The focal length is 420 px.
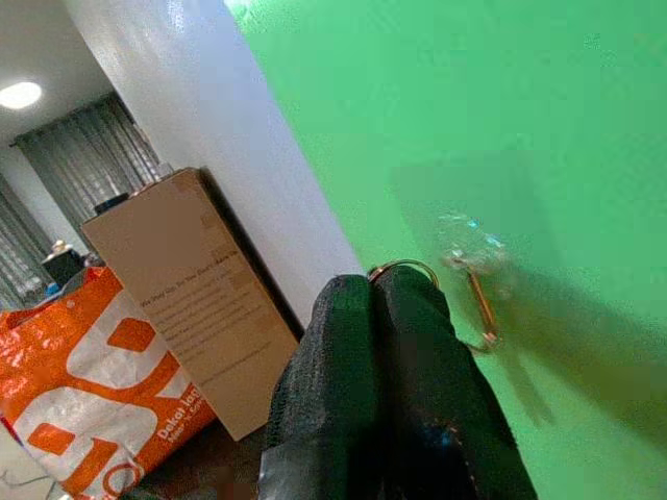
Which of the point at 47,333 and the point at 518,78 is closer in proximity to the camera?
the point at 518,78

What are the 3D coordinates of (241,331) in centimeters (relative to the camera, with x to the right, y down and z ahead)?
(-13.1, 11.9, 60.3)

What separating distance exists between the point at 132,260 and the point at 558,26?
589 mm

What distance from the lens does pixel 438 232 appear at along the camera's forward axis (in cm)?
10.8

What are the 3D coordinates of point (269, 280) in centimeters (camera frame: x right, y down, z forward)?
(-9.2, 4.6, 61.3)

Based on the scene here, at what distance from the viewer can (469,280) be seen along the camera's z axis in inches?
4.10

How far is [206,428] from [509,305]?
0.730 meters

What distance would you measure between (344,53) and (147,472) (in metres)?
0.755

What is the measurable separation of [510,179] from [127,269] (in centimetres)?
57.7

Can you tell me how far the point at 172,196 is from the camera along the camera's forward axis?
557 mm

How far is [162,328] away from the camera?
1.931 ft

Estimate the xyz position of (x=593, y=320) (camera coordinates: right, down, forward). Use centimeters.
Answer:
(4.8, 1.3, 7.7)

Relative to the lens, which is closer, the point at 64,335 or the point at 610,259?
the point at 610,259

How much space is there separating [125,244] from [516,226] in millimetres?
567

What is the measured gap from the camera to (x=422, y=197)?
0.348 feet

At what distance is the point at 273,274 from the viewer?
577 millimetres

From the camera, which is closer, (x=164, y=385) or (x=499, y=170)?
(x=499, y=170)

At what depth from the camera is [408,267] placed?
0.323 ft

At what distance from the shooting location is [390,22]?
3.25 inches

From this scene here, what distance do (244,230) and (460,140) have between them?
53.3cm

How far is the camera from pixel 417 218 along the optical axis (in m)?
0.114
